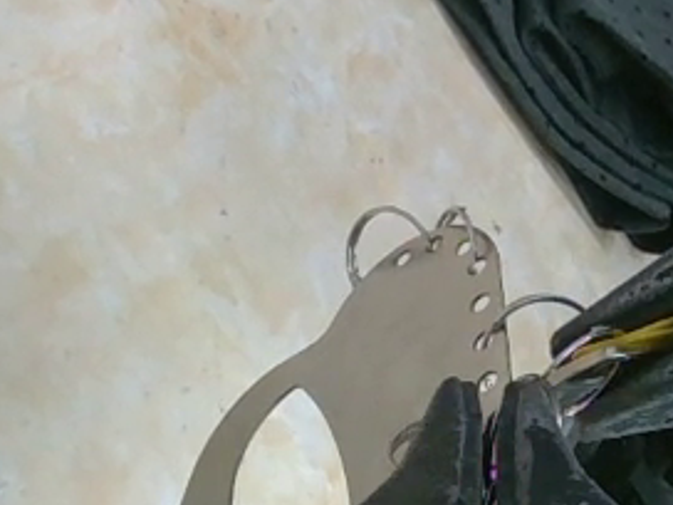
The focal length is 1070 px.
est. distance the surface at (265, 105) to the surface at (543, 80) = 19 centimeters
measured distance the surface at (28, 172) to the surface at (55, 474) = 8 centimeters
range to the surface at (543, 80) = 52 centimeters
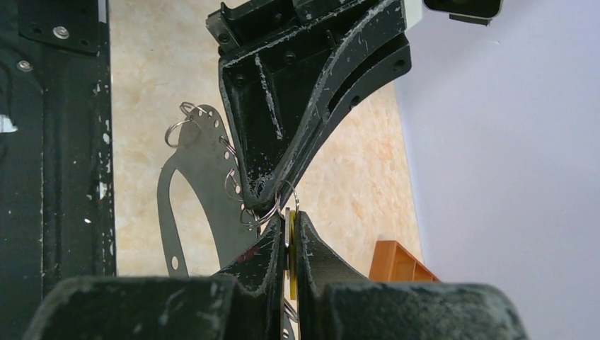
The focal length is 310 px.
est. distance the surface at (310, 138) to the surface at (310, 195) = 41 centimeters
measured distance the surface at (526, 219) to the surface at (77, 53) = 85 centimeters
range to the surface at (77, 53) = 34 centimeters
